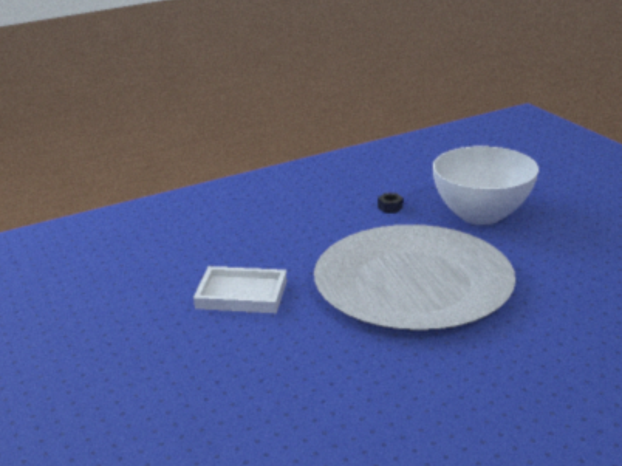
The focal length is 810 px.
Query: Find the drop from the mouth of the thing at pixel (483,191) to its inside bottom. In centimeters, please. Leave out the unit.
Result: 6.8
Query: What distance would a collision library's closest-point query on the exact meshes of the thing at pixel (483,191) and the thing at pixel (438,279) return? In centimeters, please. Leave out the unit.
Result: 3.3
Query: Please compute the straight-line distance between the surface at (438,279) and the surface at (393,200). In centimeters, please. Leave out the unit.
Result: 21.7
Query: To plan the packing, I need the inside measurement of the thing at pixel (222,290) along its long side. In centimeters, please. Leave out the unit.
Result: 8.9
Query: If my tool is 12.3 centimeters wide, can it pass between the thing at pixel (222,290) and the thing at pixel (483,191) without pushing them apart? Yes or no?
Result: Yes
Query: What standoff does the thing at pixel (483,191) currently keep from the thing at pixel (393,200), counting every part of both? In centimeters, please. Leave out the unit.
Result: 5.4
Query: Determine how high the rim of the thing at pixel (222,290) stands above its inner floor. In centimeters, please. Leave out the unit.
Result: 1.0
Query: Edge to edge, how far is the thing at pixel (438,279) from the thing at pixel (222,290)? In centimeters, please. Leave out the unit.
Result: 3.6
